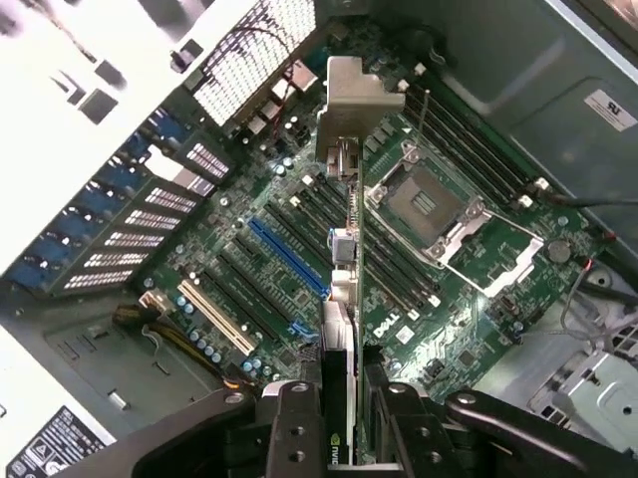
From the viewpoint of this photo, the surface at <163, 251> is 35.4 centimeters away.
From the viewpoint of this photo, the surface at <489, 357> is 34.3 centimeters away.
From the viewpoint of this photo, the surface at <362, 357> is 13.6 centimeters away.
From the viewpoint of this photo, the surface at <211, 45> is 20.5 centimeters away.
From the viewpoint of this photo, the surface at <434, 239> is 34.4 centimeters away.
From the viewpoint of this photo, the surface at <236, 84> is 28.4 centimeters away.
